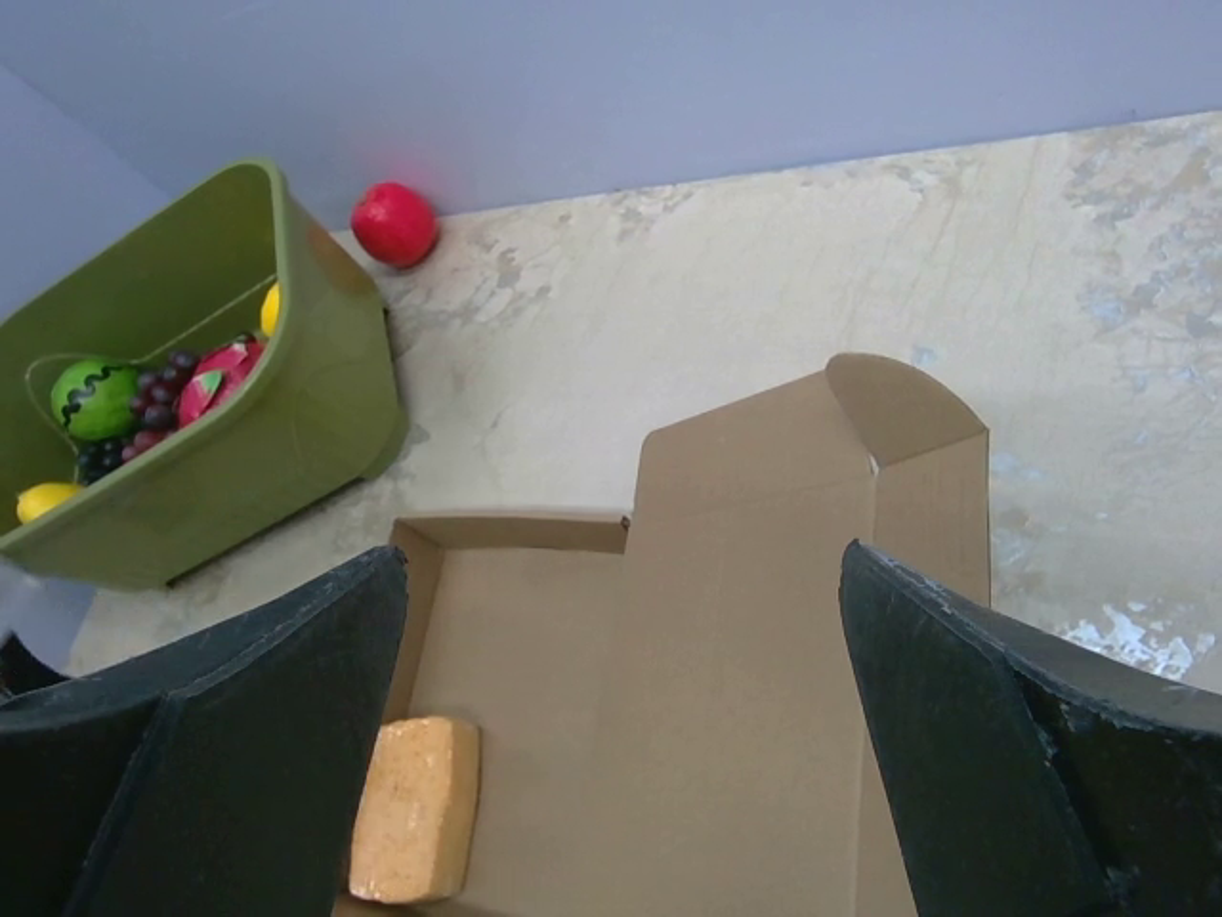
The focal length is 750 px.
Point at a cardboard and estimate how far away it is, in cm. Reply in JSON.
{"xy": [652, 677], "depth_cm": 40.5}
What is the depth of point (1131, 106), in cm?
49.7
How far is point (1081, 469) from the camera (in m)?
0.434
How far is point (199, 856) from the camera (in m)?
0.078
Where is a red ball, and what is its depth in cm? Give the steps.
Pixel: (392, 218)
Edge pixels: (359, 201), (430, 249)
Apparent size = sqrt((430 - 359)^2 + (249 - 201)^2) = 86 px
Actual size: about 7.6 cm
Distance from the camera = focal length * actual size / apparent size = 750 * 7.6 / 86 = 66.3 cm
